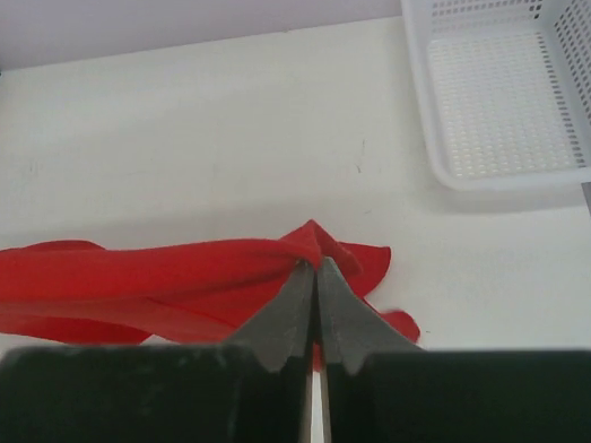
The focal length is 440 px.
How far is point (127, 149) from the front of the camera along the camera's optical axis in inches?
28.65

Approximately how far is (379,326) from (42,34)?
894 mm

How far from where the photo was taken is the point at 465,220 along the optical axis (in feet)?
1.862

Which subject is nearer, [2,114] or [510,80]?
[510,80]

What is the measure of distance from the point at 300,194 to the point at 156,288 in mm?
484

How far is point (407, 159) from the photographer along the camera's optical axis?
618 mm

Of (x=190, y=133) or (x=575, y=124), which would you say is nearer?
(x=575, y=124)

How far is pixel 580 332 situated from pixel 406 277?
0.207 meters

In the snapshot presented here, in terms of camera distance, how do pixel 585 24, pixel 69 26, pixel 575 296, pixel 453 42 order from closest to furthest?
pixel 575 296, pixel 585 24, pixel 453 42, pixel 69 26

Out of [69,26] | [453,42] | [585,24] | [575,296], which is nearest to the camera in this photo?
[575,296]

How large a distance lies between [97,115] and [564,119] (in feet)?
2.421

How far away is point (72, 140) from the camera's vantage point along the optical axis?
759 millimetres

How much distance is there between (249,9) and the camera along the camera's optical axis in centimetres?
71.8

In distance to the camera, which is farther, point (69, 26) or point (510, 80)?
point (69, 26)

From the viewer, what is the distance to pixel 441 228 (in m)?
0.570

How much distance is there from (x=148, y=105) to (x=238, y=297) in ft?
2.236

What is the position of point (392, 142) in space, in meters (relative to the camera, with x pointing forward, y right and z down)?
(0.633, 0.142, -0.114)

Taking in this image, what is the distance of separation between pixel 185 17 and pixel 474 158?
51.8 centimetres

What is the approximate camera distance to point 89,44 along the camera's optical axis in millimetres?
795

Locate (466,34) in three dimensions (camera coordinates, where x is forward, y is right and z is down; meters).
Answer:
(0.673, 0.269, -0.295)

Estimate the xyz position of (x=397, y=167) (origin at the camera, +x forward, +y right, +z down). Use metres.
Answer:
(0.616, 0.144, -0.076)

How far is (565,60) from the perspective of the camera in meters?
0.611

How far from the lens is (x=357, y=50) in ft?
2.334
